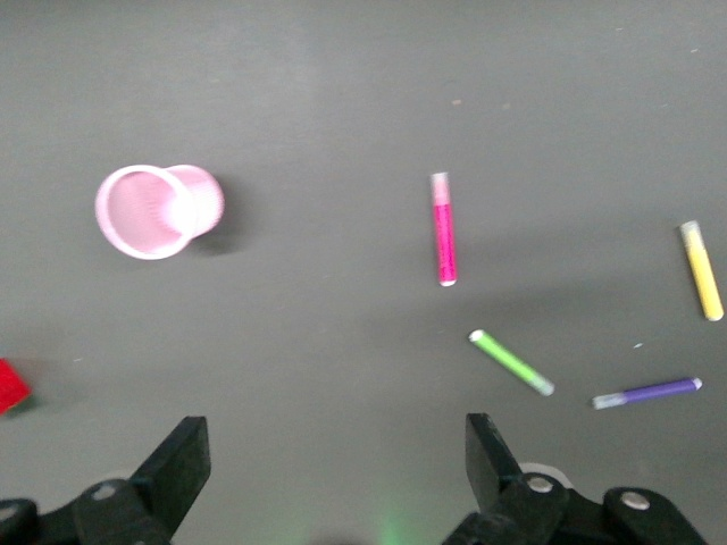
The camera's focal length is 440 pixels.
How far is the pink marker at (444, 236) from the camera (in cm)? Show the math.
Real size ≈ 13.2 cm
Edge pixels: (439, 173), (448, 285)
Size in the image = √((448 − 439)² + (285 − 173)²) = 112 px
Distance = focal length × real size ÷ size in the image = 440 × 13.2 ÷ 112 = 51.9 cm
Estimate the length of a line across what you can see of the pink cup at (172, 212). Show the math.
Real size ≈ 12.7 cm
Edge pixels: (95, 212), (222, 212)
Size in the image = 222 − 95 = 127 px
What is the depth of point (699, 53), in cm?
46.3
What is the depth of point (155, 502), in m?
0.116
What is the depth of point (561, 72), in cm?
46.9
